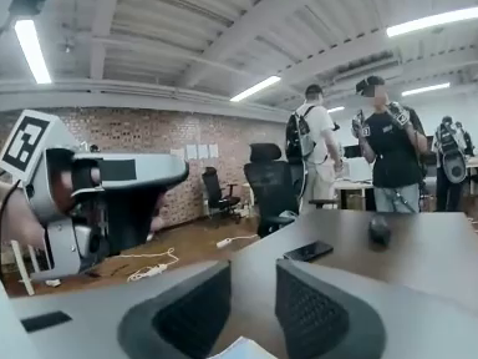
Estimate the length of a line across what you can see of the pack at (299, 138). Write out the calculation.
True span ≈ 46.6 cm
Opposite edges: (299, 115), (299, 162)
Span in pixels = 162 − 115 = 47 px
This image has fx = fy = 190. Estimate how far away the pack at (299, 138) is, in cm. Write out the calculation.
Distance from the camera = focal length × true span ÷ span in pixels = 190 × 46.6 ÷ 47 = 188.4 cm
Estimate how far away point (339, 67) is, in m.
3.48
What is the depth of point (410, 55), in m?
2.70
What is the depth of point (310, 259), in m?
0.54
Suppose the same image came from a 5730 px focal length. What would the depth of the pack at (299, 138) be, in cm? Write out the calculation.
Distance from the camera = focal length × true span ÷ span in pixels = 5730 × 46.6 ÷ 47 = 5681.2 cm
